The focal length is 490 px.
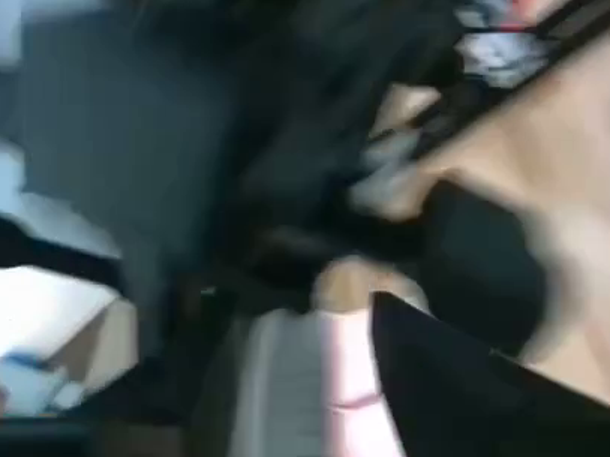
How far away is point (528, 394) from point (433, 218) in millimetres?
73

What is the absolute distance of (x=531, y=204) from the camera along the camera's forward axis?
19.24 inches

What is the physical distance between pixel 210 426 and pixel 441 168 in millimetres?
580

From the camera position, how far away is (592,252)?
0.42 m

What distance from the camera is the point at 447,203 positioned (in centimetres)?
13.5

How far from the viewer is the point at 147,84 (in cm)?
8.6

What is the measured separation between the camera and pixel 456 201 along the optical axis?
136 millimetres

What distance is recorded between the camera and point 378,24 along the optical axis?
0.12m

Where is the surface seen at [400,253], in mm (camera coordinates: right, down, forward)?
(25, 7, 131)

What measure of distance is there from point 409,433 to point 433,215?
6.4cm

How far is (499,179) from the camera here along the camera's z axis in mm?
535

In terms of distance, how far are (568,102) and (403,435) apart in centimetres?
51.9

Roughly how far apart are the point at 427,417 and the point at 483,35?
61.9 centimetres

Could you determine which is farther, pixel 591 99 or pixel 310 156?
pixel 591 99

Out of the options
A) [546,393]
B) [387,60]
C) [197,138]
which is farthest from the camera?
[387,60]

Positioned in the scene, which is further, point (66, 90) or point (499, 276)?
point (499, 276)

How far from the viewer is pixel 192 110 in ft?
0.28

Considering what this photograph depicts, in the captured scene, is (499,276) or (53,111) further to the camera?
(499,276)

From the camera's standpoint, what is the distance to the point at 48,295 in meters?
3.74

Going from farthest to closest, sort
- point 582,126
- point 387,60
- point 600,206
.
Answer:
point 582,126 → point 600,206 → point 387,60

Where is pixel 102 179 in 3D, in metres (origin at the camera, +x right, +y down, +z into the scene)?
(-0.040, -0.010, 0.093)

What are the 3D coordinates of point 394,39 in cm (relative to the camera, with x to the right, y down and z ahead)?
(2.1, -4.5, 11.8)
